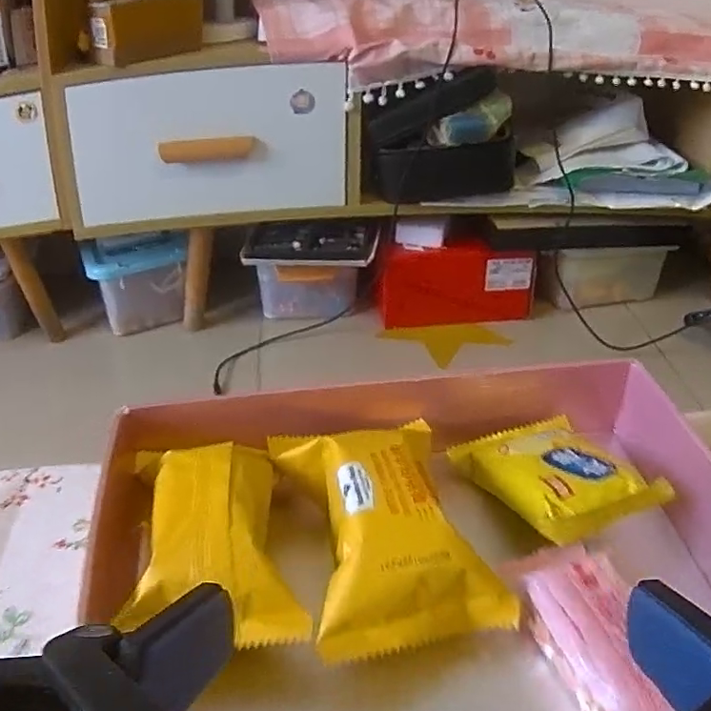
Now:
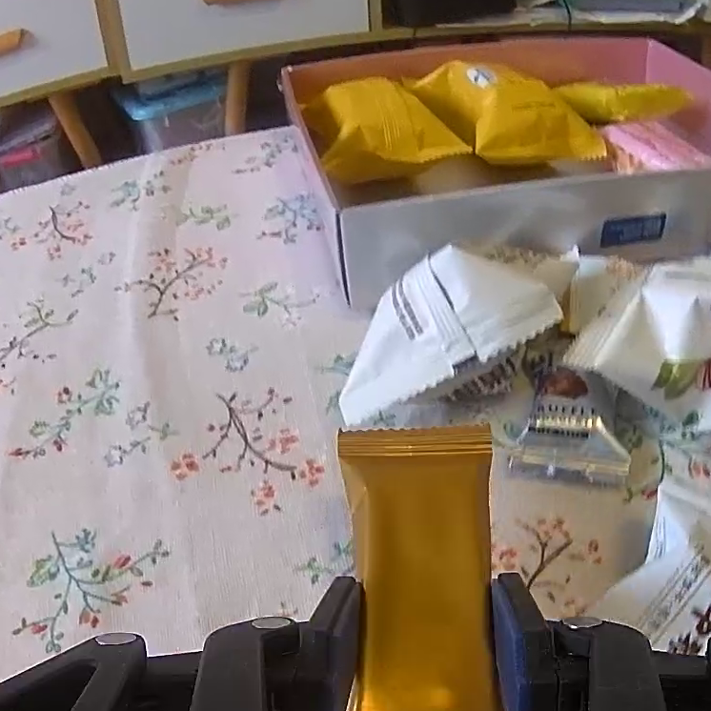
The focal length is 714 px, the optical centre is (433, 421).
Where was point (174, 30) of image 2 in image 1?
[130, 187]
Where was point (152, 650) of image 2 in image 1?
out of view
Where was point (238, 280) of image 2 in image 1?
out of view
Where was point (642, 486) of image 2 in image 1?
out of view
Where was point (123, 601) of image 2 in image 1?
out of view
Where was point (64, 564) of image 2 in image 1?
out of view
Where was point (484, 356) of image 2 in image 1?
out of view
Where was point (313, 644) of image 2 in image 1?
on the gripper
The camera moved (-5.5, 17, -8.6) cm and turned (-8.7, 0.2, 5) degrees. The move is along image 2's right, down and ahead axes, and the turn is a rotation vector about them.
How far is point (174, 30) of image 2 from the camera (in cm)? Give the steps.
In image 1: (130, 187)
Lens distortion: too large to triangulate
Depth by eye ≈ 86.6 cm
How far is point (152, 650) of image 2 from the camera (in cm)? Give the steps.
In image 1: out of view, so can't triangulate
Depth by eye ≈ 18.9 cm
